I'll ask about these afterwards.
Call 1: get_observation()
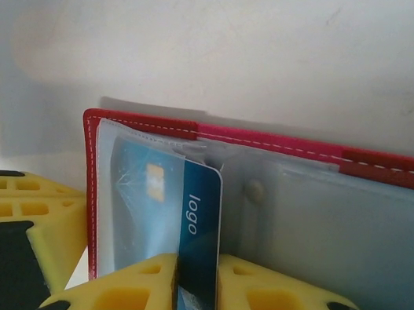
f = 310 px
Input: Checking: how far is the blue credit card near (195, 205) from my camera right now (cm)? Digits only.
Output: 8.3
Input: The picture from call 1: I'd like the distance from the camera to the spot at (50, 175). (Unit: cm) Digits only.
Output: 17.3
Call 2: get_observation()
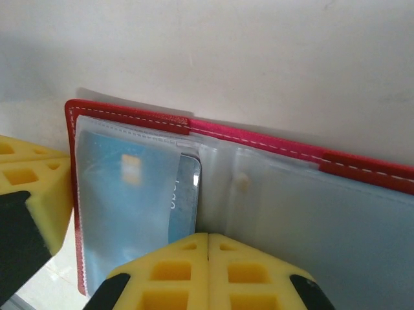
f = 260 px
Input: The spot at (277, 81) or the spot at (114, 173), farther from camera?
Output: spot at (114, 173)
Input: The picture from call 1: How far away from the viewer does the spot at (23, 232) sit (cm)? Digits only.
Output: 10.4
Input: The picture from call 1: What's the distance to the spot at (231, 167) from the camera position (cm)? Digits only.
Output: 8.7
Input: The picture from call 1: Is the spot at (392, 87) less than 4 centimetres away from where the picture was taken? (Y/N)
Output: N.
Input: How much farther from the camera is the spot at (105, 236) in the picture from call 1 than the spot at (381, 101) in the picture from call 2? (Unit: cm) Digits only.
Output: 6.3
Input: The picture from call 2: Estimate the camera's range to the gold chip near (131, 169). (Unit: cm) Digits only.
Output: 9.7
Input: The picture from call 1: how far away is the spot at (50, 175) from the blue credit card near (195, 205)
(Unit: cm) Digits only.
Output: 12.6
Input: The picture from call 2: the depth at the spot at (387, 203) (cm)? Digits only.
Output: 6.5
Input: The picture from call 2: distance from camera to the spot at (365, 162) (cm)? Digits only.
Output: 6.5
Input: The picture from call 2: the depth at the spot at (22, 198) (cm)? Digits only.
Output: 8.5
